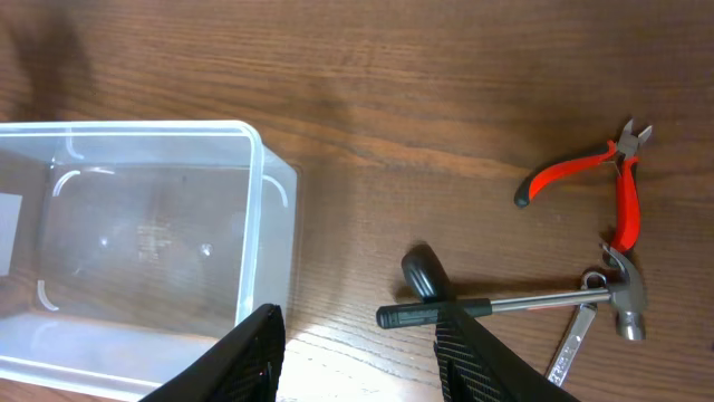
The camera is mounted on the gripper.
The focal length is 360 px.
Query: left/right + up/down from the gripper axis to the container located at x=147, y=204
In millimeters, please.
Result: 208 millimeters left, 83 millimeters down
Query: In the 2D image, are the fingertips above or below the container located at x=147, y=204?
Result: below
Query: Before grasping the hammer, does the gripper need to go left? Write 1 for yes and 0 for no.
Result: 0
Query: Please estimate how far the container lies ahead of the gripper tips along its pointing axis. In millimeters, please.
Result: approximately 252 millimeters
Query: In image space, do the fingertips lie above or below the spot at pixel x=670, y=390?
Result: above
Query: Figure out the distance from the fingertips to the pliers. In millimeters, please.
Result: approximately 273 millimeters
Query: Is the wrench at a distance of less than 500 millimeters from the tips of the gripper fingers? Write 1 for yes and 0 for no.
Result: 1
